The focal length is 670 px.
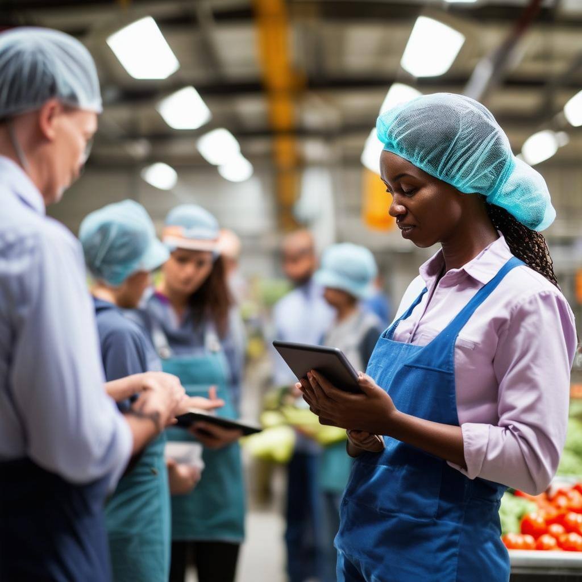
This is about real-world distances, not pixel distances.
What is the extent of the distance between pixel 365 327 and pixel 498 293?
194cm

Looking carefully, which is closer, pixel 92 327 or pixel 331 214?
pixel 92 327

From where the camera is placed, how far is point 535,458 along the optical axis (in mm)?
1230

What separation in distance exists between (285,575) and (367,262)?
1.83 m

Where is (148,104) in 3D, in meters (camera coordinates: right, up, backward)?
(-1.51, 1.97, -7.04)

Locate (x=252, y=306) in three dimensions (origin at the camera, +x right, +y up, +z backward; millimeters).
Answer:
(-479, -185, -8211)

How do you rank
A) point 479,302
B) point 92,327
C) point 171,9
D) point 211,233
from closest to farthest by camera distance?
point 92,327
point 479,302
point 211,233
point 171,9

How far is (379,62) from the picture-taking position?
7695mm

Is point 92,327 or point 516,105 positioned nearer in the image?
point 92,327

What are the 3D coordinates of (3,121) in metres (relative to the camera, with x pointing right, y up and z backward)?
(-0.47, 0.28, -1.08)

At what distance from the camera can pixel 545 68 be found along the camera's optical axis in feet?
23.7

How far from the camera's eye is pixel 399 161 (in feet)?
4.55

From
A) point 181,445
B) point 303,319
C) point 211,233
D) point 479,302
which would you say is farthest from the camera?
point 303,319

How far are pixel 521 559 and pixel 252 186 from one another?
33.7ft

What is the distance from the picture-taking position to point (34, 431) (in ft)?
3.22

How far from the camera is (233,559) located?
239 centimetres

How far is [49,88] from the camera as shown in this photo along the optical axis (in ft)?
3.57

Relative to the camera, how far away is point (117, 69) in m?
6.20

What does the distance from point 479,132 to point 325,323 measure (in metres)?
2.81

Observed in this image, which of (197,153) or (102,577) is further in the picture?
(197,153)

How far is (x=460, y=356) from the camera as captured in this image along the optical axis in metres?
1.28

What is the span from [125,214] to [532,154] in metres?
5.72

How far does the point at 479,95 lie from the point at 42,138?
5103 millimetres
